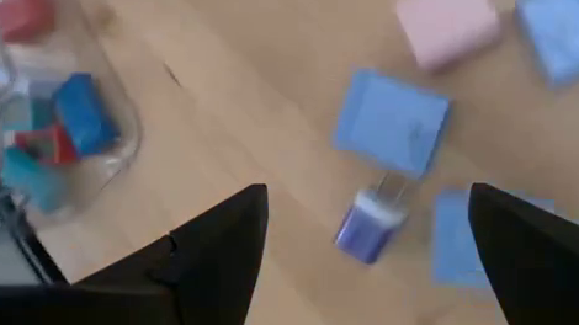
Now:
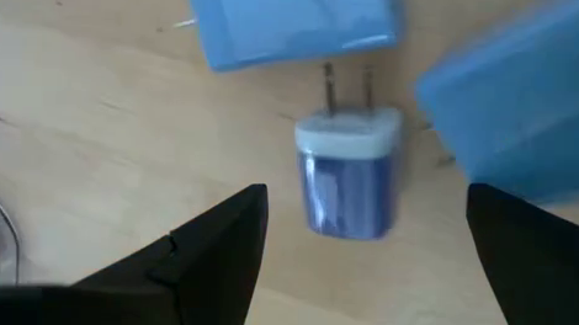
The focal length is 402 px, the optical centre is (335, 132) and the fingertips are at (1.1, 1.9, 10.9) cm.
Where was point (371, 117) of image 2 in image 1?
[395, 207]
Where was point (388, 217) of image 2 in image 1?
[377, 256]
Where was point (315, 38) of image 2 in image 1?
[389, 155]
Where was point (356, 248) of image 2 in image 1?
[350, 266]
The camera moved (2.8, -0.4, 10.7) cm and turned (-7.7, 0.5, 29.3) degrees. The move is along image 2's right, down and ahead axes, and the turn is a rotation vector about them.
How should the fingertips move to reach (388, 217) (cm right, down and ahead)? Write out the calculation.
Match in image 1: (377, 256)
Lens distortion: small
Without the rotation = (377, 256) rotated by (7.7, -0.5, -29.3) degrees = (413, 167)
Shift in y = 167 - 217 = -50 px
Pixels from centre = 167 - 132 = 35 px
Depth = (focal length * move down - pixels from centre * move ahead) / shift = (402 * (-0.4) - 35 * 10.7) / (-50) = (-160.8 - 374.5) / (-50) = -535.3 / (-50) = 10.7 cm
Right of the camera = (x - centre x) * depth / focal length = (388 - 335) * 10.7 / 402 = 1.4 cm
Down from the camera = (y - centre y) * depth / focal length = (217 - 132) * 10.7 / 402 = 2.3 cm
From the fingertips = (right, down, depth) - fingertips = (1.4, 2.3, 10.7) - (1.1, 1.9, 10.9) = (0.3, 0.4, -0.2) cm
Between the fingers? yes
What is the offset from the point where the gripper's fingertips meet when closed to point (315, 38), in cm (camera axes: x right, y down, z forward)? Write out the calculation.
Match in image 1: (389, 155)
Lens distortion: small
Without the rotation = (389, 155) rotated by (7.7, -0.5, -29.3) degrees = (377, 75)
Shift in x = 377 - 315 = 62 px
Pixels from centre = 377 - 335 = 42 px
Depth = (focal length * move right - pixels from centre * move ahead) / shift = (402 * 2.8 - 42 * 10.7) / 62 = (1125.6 - 449.4) / 62 = 676.2 / 62 = 10.9 cm
Right of the camera = (x - centre x) * depth / focal length = (315 - 335) * 10.9 / 402 = -0.5 cm
Down from the camera = (y - centre y) * depth / focal length = (38 - 132) * 10.9 / 402 = -2.5 cm
From the fingertips = (right, down, depth) - fingertips = (-0.5, -2.5, 10.9) - (1.1, 1.9, 10.9) = (-1.6, -4.4, 0.0) cm
Between the fingers? no
